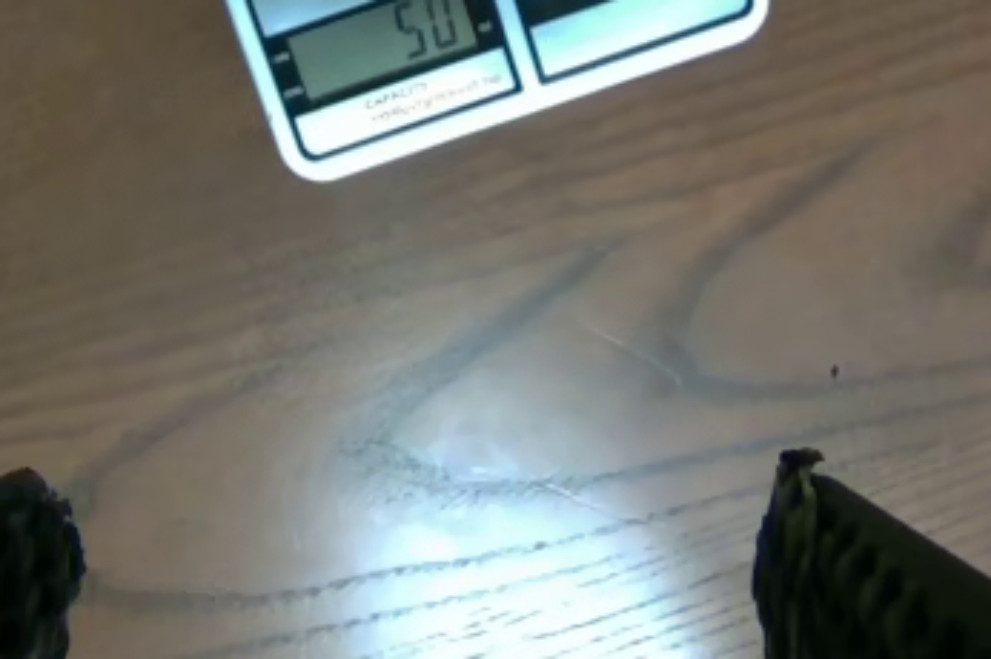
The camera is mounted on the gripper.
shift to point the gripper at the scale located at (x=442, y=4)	right by 0.7 centimetres and up by 0.5 centimetres
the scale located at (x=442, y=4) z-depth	27.0 centimetres
